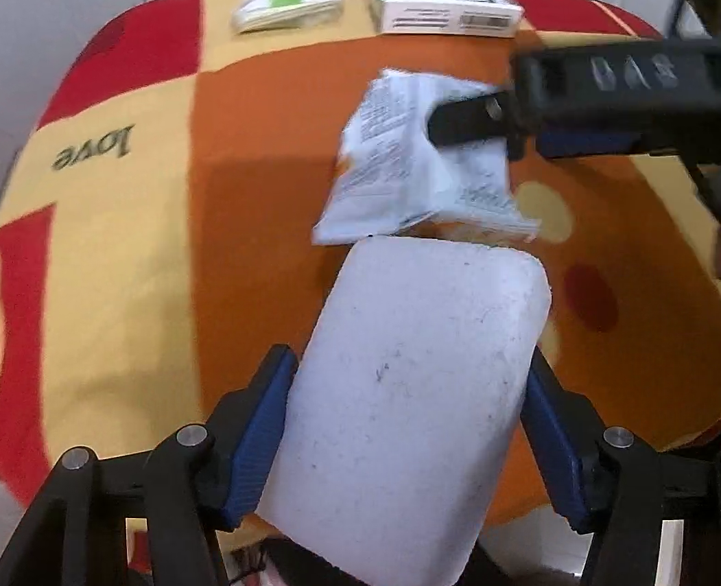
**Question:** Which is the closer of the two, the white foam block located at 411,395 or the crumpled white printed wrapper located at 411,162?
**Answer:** white foam block

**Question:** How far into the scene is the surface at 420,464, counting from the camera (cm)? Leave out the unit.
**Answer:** 9.1

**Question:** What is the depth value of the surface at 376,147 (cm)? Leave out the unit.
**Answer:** 17.6

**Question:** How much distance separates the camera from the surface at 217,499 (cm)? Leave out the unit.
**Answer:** 6.9

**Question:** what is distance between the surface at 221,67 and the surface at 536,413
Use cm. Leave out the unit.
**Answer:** 26.2

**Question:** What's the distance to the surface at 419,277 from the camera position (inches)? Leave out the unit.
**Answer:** 4.3

